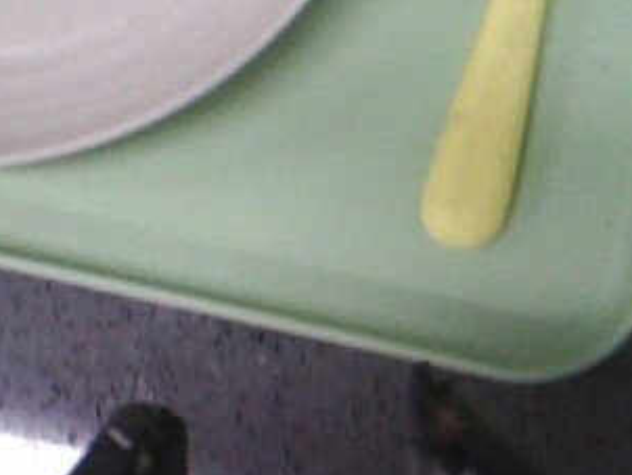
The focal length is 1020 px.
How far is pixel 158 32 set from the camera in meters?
0.27

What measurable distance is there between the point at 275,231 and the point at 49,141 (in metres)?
0.06

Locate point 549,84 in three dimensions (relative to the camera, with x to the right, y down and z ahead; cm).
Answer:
(6.3, -4.1, 27.6)

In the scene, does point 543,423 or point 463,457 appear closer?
point 463,457

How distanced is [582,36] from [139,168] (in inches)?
4.91

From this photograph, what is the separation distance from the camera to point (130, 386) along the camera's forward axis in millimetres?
269

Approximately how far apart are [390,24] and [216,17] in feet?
0.15

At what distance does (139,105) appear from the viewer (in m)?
0.25

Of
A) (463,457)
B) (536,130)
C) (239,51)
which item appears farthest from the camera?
(536,130)

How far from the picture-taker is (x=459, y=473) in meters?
0.09

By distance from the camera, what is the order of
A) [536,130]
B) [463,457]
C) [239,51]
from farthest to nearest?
[536,130], [239,51], [463,457]

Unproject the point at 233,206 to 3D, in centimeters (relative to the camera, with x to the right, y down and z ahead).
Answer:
(-2.2, -0.8, 27.2)

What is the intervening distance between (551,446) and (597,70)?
10.0 centimetres

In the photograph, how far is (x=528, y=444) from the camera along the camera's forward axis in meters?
0.27

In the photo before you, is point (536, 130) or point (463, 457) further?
point (536, 130)

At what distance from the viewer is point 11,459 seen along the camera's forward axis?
0.27 meters

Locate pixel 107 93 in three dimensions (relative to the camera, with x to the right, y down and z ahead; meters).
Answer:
(-0.053, -0.037, 0.259)

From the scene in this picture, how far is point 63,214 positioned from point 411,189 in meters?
0.09

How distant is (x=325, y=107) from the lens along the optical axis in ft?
0.90

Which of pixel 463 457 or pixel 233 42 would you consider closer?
pixel 463 457

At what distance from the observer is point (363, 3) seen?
0.28 m

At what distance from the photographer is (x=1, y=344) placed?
27.0cm

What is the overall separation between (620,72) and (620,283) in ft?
0.19
